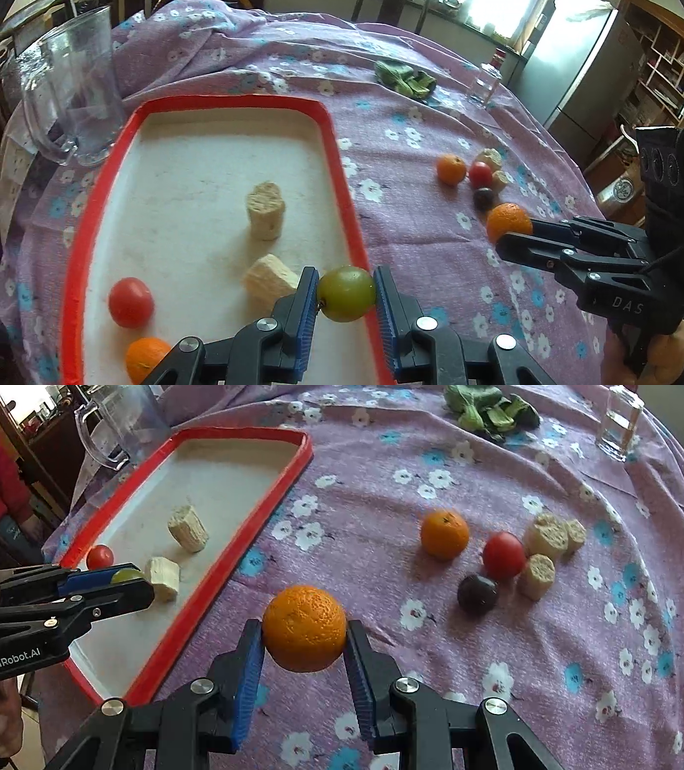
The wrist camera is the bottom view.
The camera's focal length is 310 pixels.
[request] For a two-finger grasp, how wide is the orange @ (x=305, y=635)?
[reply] 3.2 centimeters
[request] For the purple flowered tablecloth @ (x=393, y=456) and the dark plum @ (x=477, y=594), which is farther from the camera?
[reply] The purple flowered tablecloth
